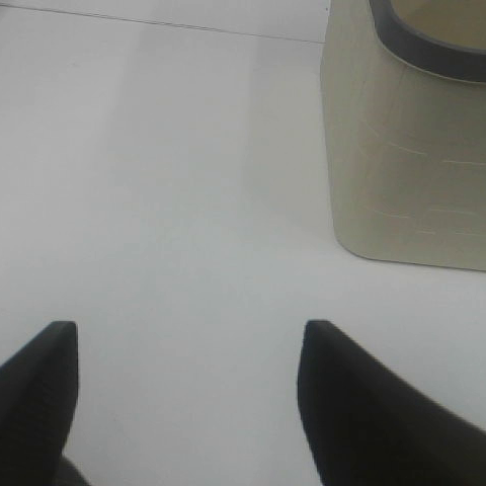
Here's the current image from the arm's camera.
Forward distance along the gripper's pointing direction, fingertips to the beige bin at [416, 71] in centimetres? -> 20.7
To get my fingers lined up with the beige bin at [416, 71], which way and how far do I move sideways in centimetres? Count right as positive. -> 13.8
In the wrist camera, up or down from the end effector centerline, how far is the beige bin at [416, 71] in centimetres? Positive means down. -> -5.0
